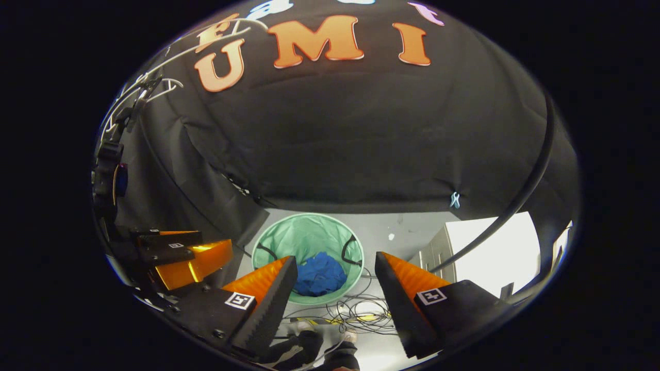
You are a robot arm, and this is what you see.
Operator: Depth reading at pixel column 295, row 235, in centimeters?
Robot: 68.9
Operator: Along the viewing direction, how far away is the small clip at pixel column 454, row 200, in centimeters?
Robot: 101.2
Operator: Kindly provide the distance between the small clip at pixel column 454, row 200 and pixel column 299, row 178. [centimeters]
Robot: 115.8
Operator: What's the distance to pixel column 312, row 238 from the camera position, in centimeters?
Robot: 73.5
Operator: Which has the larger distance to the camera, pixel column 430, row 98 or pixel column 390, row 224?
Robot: pixel column 390, row 224
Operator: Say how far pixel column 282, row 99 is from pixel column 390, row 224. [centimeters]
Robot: 115.1
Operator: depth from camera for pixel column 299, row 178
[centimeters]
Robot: 102.4
